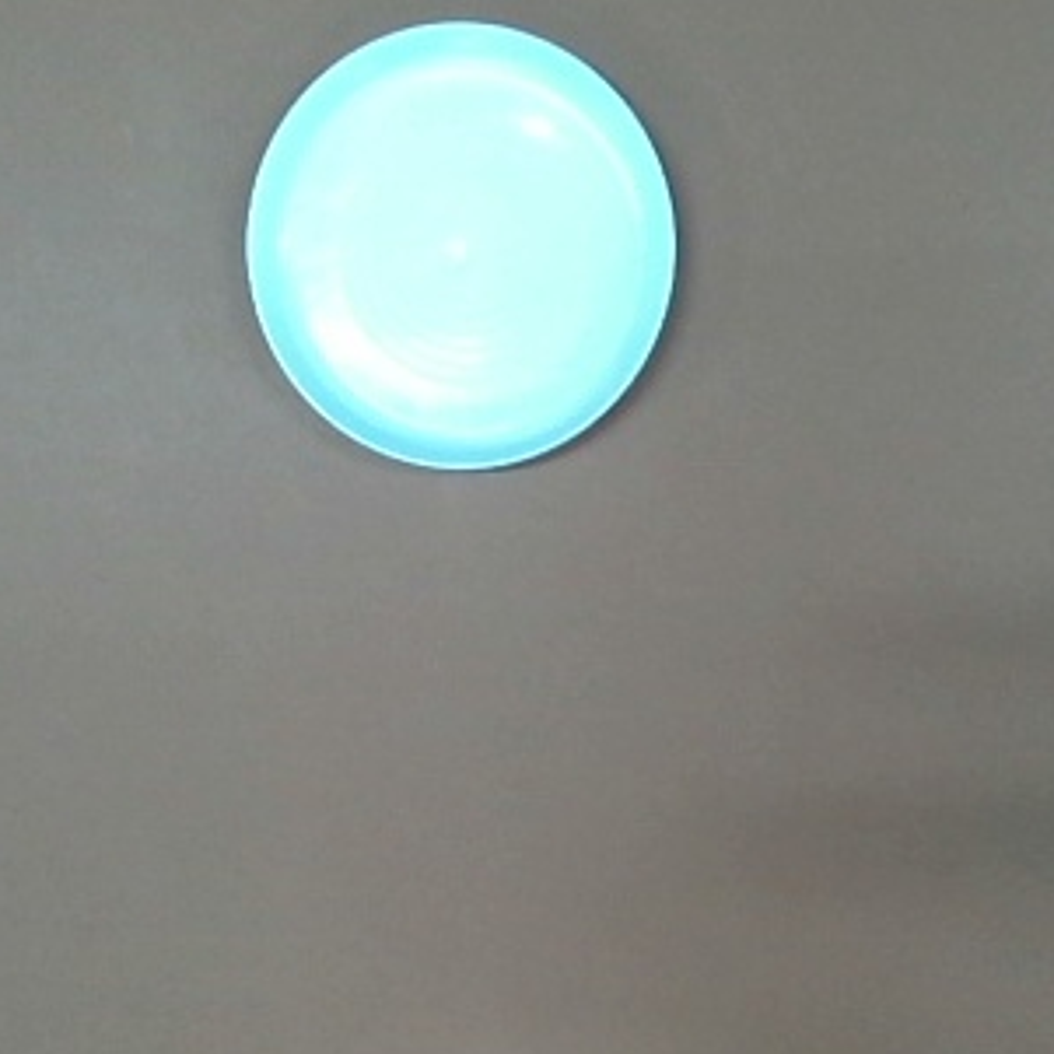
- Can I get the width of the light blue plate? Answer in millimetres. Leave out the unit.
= 184
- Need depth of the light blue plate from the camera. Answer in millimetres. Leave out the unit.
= 594
